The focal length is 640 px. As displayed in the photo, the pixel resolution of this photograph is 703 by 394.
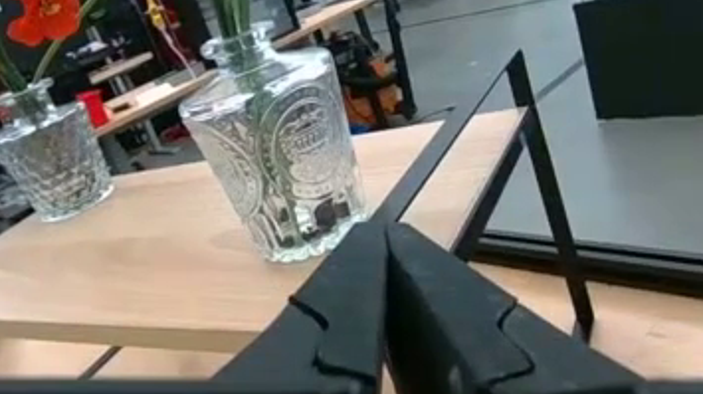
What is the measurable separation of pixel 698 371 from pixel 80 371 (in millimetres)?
488

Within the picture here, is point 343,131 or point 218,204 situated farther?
point 218,204

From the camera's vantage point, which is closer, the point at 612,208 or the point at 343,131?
the point at 343,131

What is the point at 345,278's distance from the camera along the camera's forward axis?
8.4cm

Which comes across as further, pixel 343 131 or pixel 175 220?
pixel 175 220

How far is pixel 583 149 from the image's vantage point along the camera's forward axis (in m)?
2.631

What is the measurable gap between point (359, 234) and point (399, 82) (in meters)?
3.645

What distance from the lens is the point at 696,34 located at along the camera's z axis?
7.874 feet

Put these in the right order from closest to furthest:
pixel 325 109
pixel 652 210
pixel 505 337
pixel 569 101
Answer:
pixel 505 337 < pixel 325 109 < pixel 652 210 < pixel 569 101

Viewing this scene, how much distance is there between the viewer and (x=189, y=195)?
434mm

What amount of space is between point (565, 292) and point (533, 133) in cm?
14.6

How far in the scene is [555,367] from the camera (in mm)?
63

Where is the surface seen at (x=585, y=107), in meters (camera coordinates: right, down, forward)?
(1.071, -0.416, 2.984)

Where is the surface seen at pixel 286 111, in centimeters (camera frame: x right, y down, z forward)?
(-2.6, -3.4, 25.4)

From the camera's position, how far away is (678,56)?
248.2 centimetres

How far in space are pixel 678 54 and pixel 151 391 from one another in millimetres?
2804

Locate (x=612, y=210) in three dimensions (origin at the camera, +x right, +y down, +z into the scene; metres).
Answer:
(0.856, 0.040, 2.167)

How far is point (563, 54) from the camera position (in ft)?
12.106

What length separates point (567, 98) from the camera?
3.180m

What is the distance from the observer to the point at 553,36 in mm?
4025

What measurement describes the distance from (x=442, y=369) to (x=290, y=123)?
193mm

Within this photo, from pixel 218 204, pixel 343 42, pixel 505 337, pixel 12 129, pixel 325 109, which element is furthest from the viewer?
pixel 343 42

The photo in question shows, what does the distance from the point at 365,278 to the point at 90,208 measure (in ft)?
1.468
